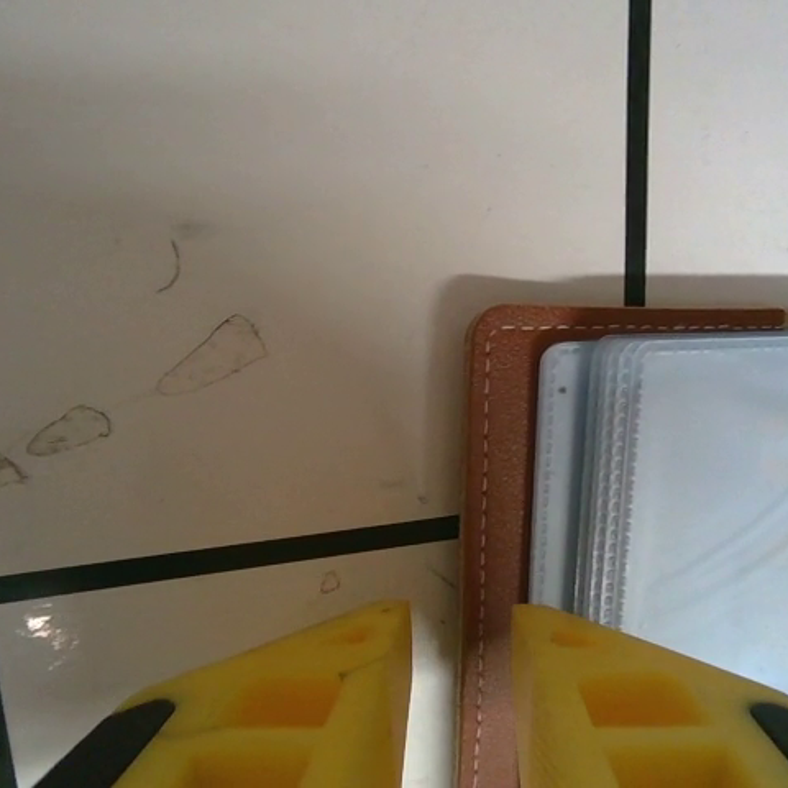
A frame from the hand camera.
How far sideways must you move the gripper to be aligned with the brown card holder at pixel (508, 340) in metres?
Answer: Right 0.007 m
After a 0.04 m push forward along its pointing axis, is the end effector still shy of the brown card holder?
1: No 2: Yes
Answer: 1
